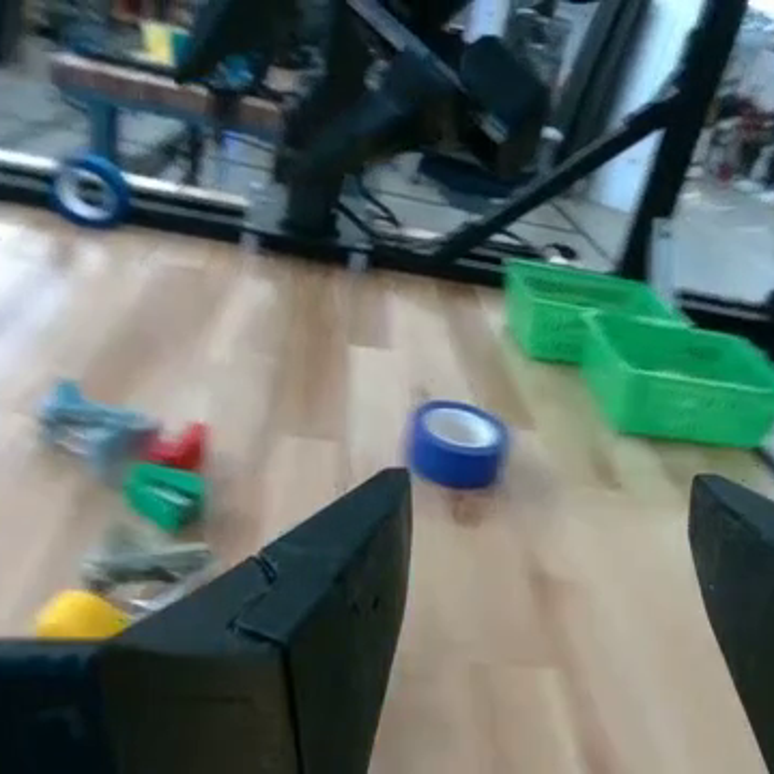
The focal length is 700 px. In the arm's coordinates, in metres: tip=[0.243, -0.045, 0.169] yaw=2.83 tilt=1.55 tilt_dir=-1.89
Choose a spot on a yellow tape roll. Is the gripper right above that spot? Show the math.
Yellow tape roll: pixel (80, 615)
Where the gripper would land: below the image
Offset right in the image: about -0.130 m
Offset up in the image: about 0.106 m
Image right, in the arm's axes = (cos(yaw), sin(yaw)) = (cos(2.83), sin(2.83)) = (-0.952, 0.307)
Image up, in the arm's axes = (-sin(yaw), cos(yaw)) = (-0.307, -0.952)
Move = offset right * image right + offset up * image up = -0.130 * (-0.952, 0.307) + 0.106 * (-0.307, -0.952) = (0.091, -0.141) m
New position = tip + move = (0.243, -0.045) + (0.091, -0.141) = (0.334, -0.186) m
Distance to move = sqrt(0.091^2 + (-0.141)^2) = 0.168 m
Lined up (within 0.02 m)? 0.168 >= 0.02, so no
